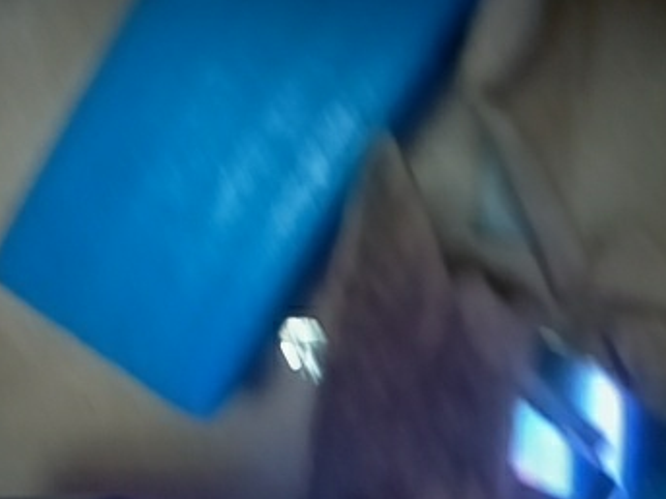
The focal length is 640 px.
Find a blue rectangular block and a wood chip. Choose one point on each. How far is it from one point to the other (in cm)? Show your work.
Blue rectangular block: at (244, 113), depth ~ 7.3 cm
Wood chip: at (399, 498), depth ~ 8.2 cm
Difference in the image plane ~ 5.0 cm
Depth difference = 8.2 - 7.3 = 0.9 cm
Total distance = sqrt(difference in the image plane**2 + depth difference**2) = sqrt(5.0**2 + 0.9**2) = 5.1 cm
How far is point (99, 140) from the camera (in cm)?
7.4
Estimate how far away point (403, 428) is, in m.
0.082
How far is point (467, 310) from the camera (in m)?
0.081
